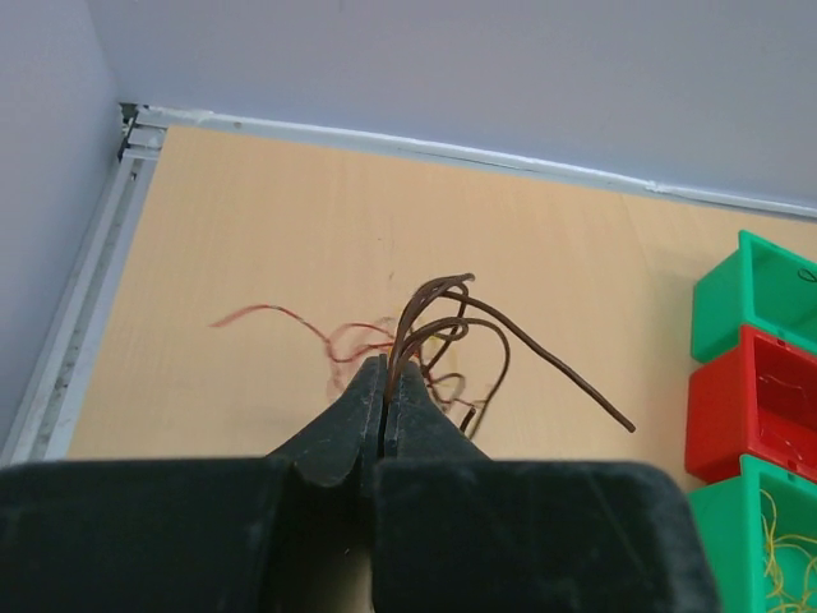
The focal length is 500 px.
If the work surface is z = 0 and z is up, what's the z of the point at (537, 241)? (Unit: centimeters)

Its height is 0.0 cm.

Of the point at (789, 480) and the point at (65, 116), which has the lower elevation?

The point at (65, 116) is lower.

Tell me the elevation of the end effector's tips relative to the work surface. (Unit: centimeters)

I'd estimate 22.8 cm.

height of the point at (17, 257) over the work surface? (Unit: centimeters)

It's 2.9 cm up.

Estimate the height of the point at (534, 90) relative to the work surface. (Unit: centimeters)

It's 8.1 cm up.

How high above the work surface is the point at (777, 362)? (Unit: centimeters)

It's 6.3 cm up.

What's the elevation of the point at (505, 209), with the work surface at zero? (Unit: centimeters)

Its height is 0.0 cm.

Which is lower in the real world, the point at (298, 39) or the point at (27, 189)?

The point at (27, 189) is lower.

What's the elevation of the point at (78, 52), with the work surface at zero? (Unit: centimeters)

Its height is 6.7 cm.

